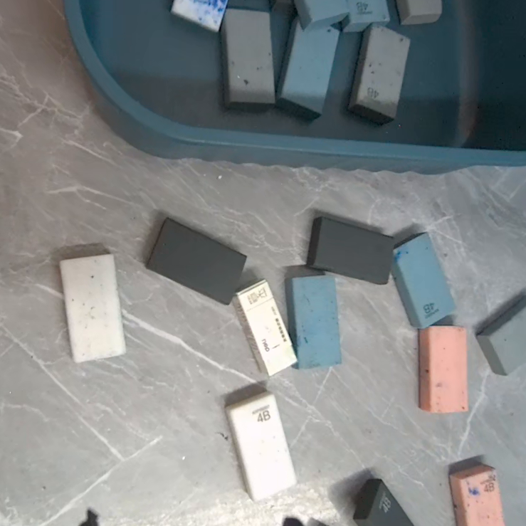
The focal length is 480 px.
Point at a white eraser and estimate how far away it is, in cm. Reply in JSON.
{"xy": [87, 275], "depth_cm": 21.9}
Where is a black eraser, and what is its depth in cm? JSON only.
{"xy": [353, 251], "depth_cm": 25.2}
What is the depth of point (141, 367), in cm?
23.2
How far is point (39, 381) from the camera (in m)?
0.221
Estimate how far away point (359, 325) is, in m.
0.262
